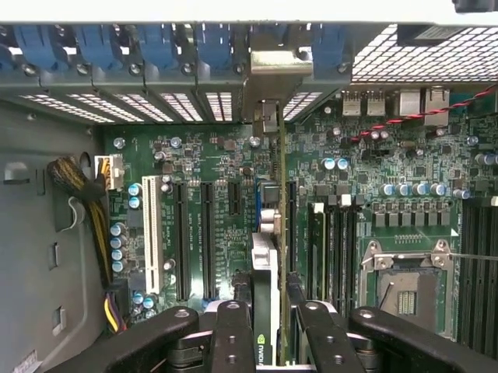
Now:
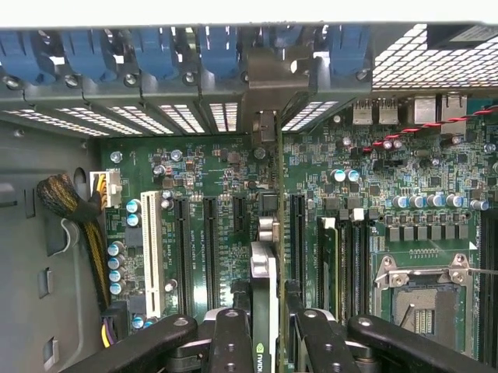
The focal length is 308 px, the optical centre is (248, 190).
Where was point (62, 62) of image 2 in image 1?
[74, 52]
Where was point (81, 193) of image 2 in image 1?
[86, 174]
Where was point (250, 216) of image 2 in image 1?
[245, 201]
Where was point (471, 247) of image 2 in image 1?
[452, 234]
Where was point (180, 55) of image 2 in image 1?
[179, 48]
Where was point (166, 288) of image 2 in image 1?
[165, 267]
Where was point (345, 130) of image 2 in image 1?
[335, 121]
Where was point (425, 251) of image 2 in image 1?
[409, 237]
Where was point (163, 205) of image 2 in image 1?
[163, 189]
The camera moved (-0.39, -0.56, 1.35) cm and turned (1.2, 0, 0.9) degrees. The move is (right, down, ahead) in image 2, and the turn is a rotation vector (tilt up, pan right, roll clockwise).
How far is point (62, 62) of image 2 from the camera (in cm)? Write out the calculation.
In image 1: (74, 52)
Lens distortion: small
Without the rotation = (74, 52) rotated by (-1.2, 0, -0.9) degrees = (73, 62)
Disparity in x = 73 - 62 = 11 px
Pixels from centre = 73 - 248 = -175 px
Depth = (focal length * move right - pixels from centre * move ahead) / disparity = (308 * (-0.39) - (-175) * 1.35) / 11 = (-120.12 - (-236.25)) / 11 = 116.13 / 11 = 10.6 cm
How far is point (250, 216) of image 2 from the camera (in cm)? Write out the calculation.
In image 1: (245, 201)
Lens distortion: small
Without the rotation = (245, 201) rotated by (-1.2, 0, -0.9) degrees = (245, 208)
Disparity in y = 208 - 216 = -8 px, too small to triangulate
Depth ~ 21.9 cm
